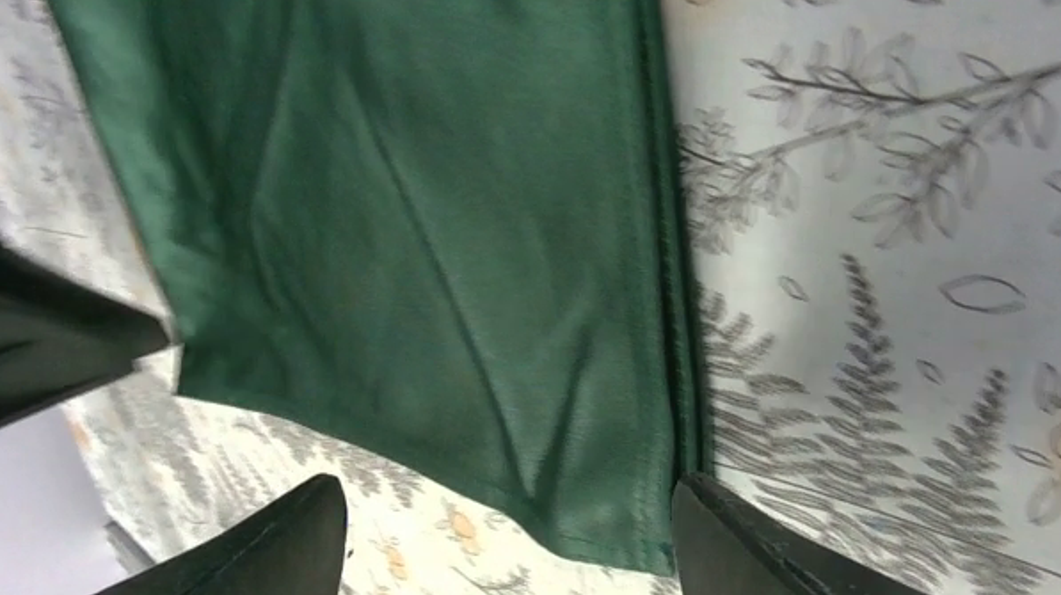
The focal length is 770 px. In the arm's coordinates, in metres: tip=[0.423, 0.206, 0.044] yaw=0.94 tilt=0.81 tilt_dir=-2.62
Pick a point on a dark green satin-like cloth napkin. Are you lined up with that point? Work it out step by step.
Dark green satin-like cloth napkin: pixel (386, 119)
Going straight down, the gripper lands at: (625, 408)
Error right in the image ≈ -0.076 m
Error up in the image ≈ 0.051 m
Image right, in the arm's axes = (cos(yaw), sin(yaw)) = (cos(0.94), sin(0.94)) = (0.590, 0.808)
Image up, in the arm's axes = (-sin(yaw), cos(yaw)) = (-0.808, 0.590)
Move = error right × image right + error up × image up = -0.076 × (0.590, 0.808) + 0.051 × (-0.808, 0.590) = (-0.086, -0.031) m
New position = tip + move = (0.423, 0.206) + (-0.086, -0.031) = (0.337, 0.175) m
Distance to move = √((-0.086)² + (-0.031)²) = 0.091 m
Lined up (within 0.02 m)? 0.091 ≥ 0.02, so no
